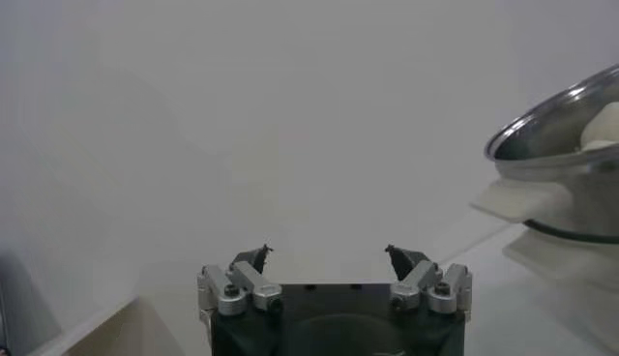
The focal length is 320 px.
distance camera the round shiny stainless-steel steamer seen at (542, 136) 37.6 cm
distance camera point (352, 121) 58.7 cm
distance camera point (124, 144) 60.2 cm
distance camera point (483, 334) 42.6 cm
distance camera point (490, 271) 53.4 cm
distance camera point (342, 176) 60.0 cm
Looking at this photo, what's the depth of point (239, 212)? 61.1 cm
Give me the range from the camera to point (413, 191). 60.1 cm
